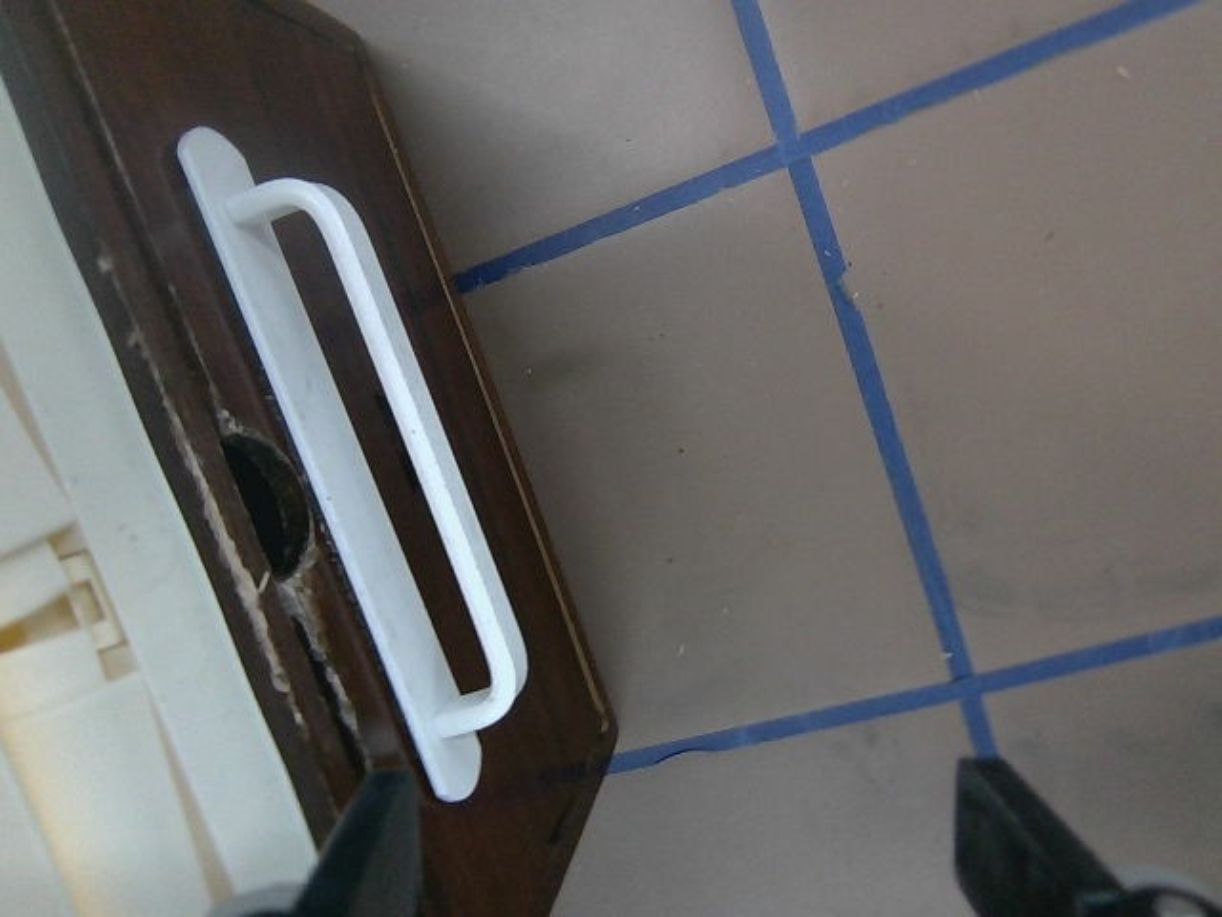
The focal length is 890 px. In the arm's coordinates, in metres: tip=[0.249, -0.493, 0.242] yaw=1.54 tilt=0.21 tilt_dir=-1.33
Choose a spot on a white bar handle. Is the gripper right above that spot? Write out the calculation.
White bar handle: pixel (239, 209)
Spot straight below the gripper: (755, 503)
Offset right in the image ~ -0.130 m
Offset up in the image ~ 0.114 m
Image right, in the arm's axes = (cos(yaw), sin(yaw)) = (cos(1.54), sin(1.54)) = (0.031, 1.000)
Image up, in the arm's axes = (-sin(yaw), cos(yaw)) = (-1.000, 0.031)
Move = offset right * image right + offset up * image up = -0.130 * (0.031, 1.000) + 0.114 * (-1.000, 0.031) = (-0.118, -0.126) m
Goal = tip + move = (0.249, -0.493) + (-0.118, -0.126) = (0.131, -0.619) m
Distance to move = sqrt((-0.118)**2 + (-0.126)**2) = 0.173 m
Lined up (within 0.02 m)? 0.173 >= 0.02, so no
